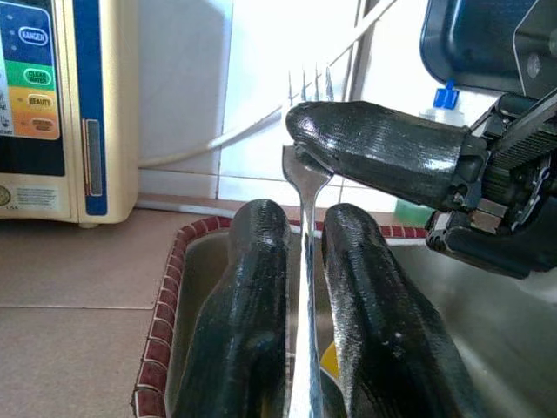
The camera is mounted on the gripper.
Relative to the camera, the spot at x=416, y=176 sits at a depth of twelve centimetres.
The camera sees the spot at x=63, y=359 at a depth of twenty-one centimetres.
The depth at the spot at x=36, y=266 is twenty-nine centimetres.
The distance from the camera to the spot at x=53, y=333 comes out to twenty-three centimetres.
